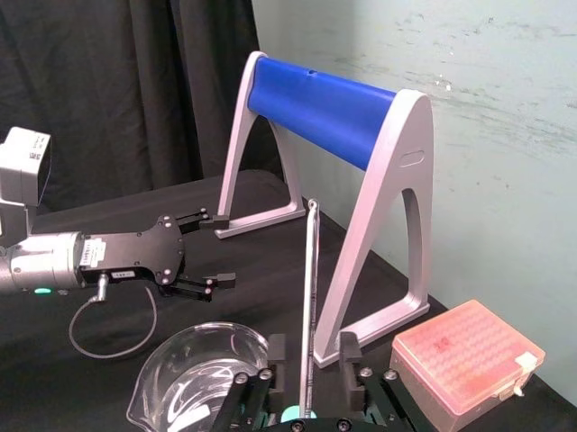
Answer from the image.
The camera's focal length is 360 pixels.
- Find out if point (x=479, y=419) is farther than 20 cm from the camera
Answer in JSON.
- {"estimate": true}
